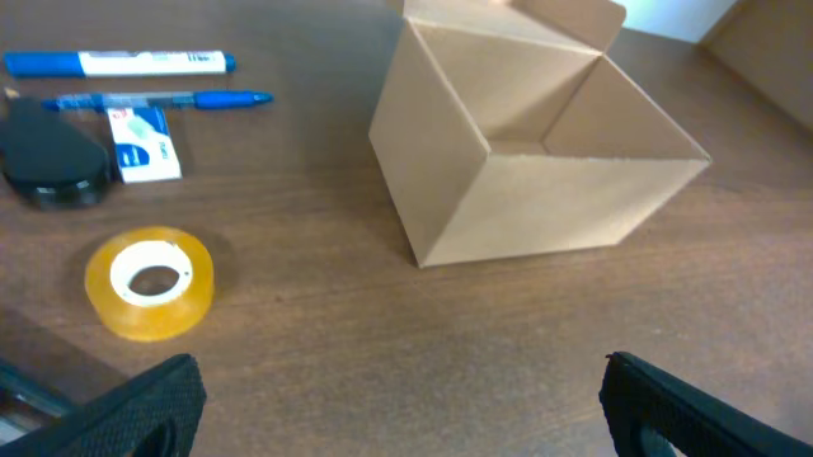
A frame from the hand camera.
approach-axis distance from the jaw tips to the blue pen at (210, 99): 238 mm.
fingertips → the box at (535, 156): 151 mm.
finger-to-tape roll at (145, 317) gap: 152 mm.
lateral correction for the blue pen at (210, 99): Left.
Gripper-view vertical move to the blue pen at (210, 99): Up.
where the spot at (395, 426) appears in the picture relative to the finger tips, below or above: Below.
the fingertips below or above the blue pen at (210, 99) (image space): Below.
